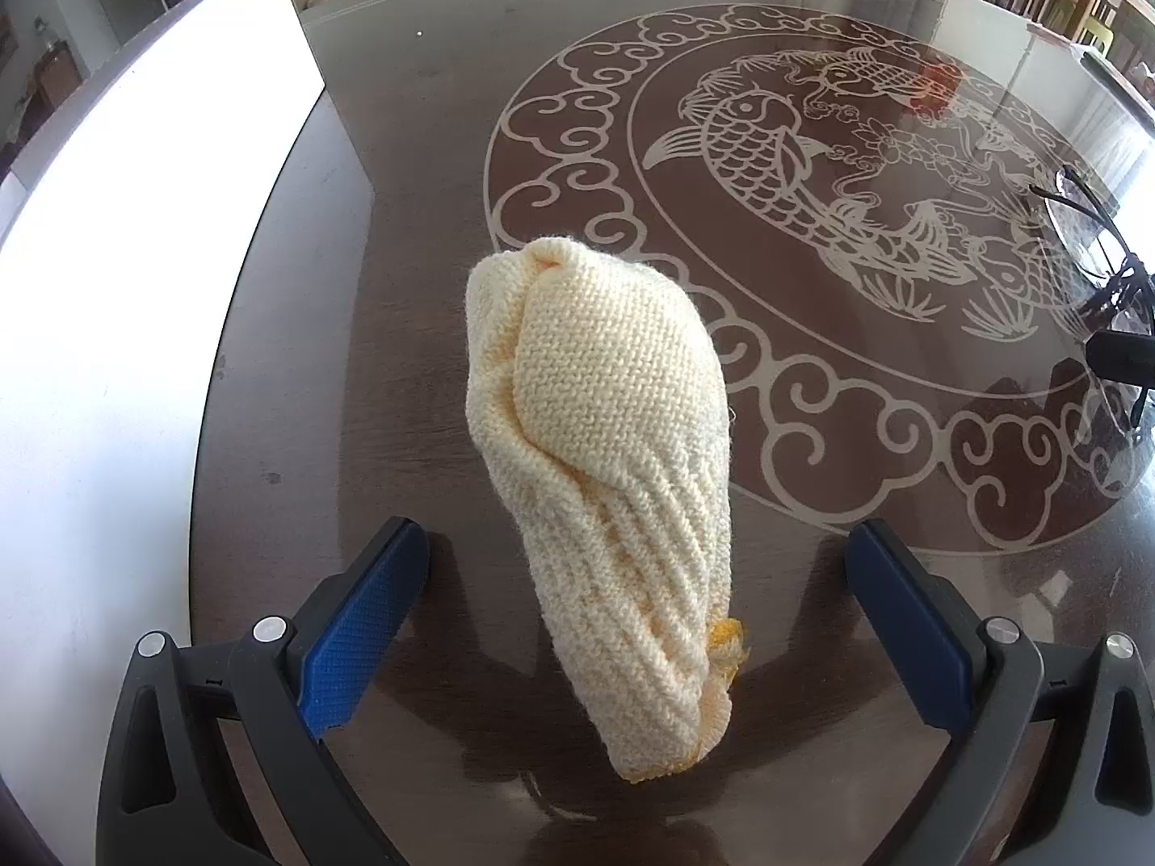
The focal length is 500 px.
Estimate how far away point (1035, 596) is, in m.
0.10
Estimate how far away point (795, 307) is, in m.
0.14
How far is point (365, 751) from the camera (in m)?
0.09
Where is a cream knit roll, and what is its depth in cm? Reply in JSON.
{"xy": [606, 467], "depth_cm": 7.1}
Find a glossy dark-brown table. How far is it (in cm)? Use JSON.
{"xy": [405, 274], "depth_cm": 14.8}
